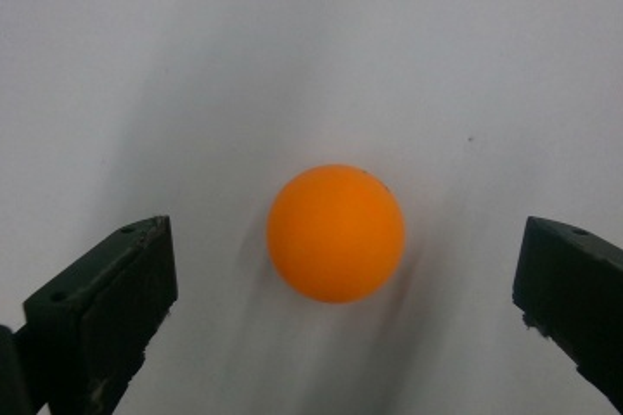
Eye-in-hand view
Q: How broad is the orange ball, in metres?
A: Looks like 0.040 metres.
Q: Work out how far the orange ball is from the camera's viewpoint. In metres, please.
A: I'd say 0.102 metres.
